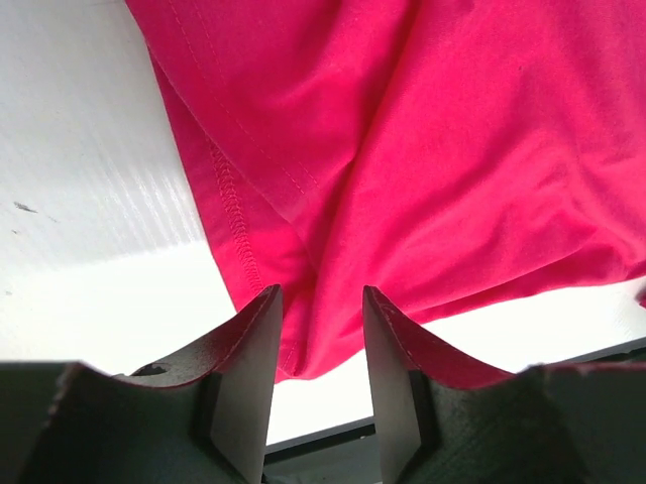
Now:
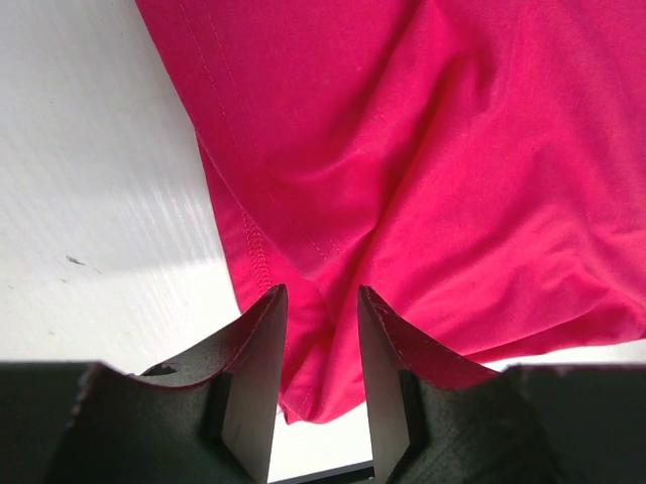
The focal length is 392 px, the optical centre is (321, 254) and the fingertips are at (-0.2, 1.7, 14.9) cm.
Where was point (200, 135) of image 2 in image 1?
[152, 46]
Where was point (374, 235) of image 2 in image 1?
[354, 166]
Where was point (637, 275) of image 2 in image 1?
[625, 210]
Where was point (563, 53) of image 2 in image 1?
out of view
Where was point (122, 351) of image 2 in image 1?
[90, 310]
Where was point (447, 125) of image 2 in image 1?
[428, 31]
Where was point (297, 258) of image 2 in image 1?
[272, 194]
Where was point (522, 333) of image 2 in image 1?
[510, 274]
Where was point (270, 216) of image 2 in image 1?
[238, 144]
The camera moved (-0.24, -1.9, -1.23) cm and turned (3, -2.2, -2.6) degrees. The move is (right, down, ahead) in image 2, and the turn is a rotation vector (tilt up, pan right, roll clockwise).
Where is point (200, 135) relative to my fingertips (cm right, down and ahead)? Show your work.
In image 1: (152, 46)
Lens distortion: small
Corrected for the turn = (152, 46) rotated by (-3, 2.2, 2.6) degrees = (182, 68)
Shift in y = 68 - 135 = -67 px
Pixels from centre = 68 - 254 = -186 px
Depth = (focal length × move down - pixels from centre × move ahead) / shift = (392 × (-1.9) - (-186) × (-1.23)) / (-67) = (-744.8 - 228.78) / (-67) = -973.58 / (-67) = 14.5 cm
Right of the camera = (x - centre x) × depth / focal length = (200 - 321) × 14.5 / 392 = -4.5 cm
Down from the camera = (y - centre y) × depth / focal length = (135 - 254) × 14.5 / 392 = -4.4 cm
From the fingertips = (right, down, depth) - fingertips = (-4.5, -4.4, 14.5) - (-0.2, 1.7, 14.9) = (-4.3, -6.1, -0.4) cm
Would the fingertips close on that exact spot? no
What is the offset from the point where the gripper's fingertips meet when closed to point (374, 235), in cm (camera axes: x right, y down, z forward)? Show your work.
In image 1: (354, 166)
Lens distortion: small
Corrected for the turn = (354, 166) rotated by (-3, 2.2, 2.6) degrees = (372, 189)
Shift in y = 189 - 235 = -46 px
Pixels from centre = 189 - 254 = -65 px
Depth = (focal length × move down - pixels from centre × move ahead) / shift = (392 × (-1.9) - (-65) × (-1.23)) / (-46) = (-744.8 - 79.95) / (-46) = -824.75 / (-46) = 17.9 cm
Right of the camera = (x - centre x) × depth / focal length = (374 - 321) × 17.9 / 392 = 2.4 cm
Down from the camera = (y - centre y) × depth / focal length = (235 - 254) × 17.9 / 392 = -0.9 cm
From the fingertips = (right, down, depth) - fingertips = (2.4, -0.9, 17.9) - (-0.2, 1.7, 14.9) = (2.6, -2.6, 3.0) cm
Would the fingertips close on that exact spot? no
